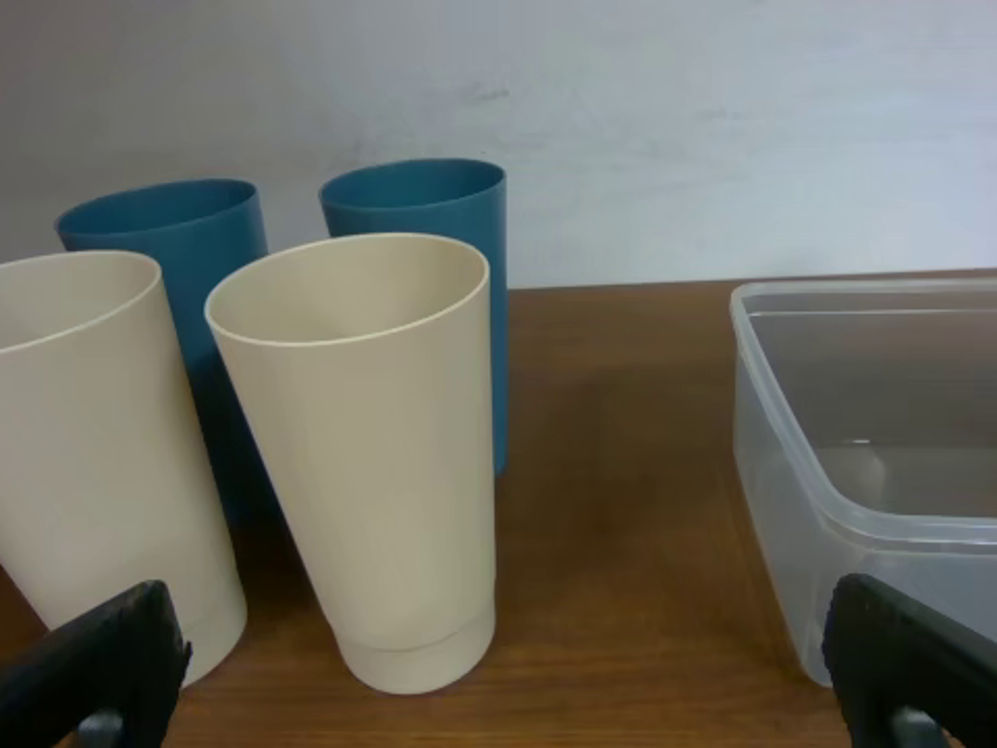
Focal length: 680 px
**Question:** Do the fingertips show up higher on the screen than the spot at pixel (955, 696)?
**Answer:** Yes

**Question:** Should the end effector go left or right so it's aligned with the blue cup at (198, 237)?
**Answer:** Left

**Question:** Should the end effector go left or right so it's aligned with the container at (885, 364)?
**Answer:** Right

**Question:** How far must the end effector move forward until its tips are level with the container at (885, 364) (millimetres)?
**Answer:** ~260 mm

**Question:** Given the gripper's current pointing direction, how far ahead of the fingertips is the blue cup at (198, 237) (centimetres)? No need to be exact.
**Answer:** ~21 cm

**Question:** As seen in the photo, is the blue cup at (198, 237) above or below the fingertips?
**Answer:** Above

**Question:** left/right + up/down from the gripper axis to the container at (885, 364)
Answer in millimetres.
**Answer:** Right 204 mm / down 83 mm

